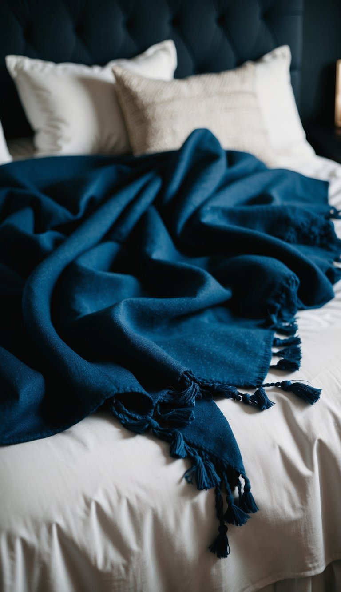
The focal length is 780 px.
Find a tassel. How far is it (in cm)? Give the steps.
Pixel: (222, 529)
Edge pixels: (218, 485), (221, 558)
Span in the image = √((221 - 218)² + (558 - 485)²) = 73 px
True span ≈ 11.0 cm
Distance from the camera = focal length × true span / span in the image = 780 × 11.0 / 73 = 117.5 cm
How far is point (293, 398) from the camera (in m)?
1.279
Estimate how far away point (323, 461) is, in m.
1.258
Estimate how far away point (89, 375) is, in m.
1.263
